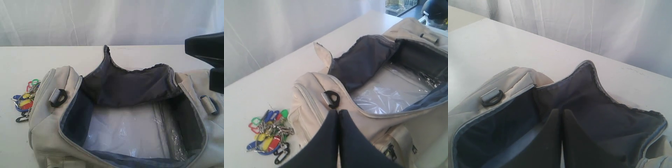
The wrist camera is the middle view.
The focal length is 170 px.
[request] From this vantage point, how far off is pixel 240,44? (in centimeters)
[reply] roughly 75.4 centimeters
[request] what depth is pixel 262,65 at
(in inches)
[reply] roughly 33.9 inches
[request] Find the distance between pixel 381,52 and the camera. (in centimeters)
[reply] roughly 55.5 centimeters
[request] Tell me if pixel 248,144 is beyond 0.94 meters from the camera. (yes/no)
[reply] no
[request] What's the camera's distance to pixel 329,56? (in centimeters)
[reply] roughly 49.7 centimeters
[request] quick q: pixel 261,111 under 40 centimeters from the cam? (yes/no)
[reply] no
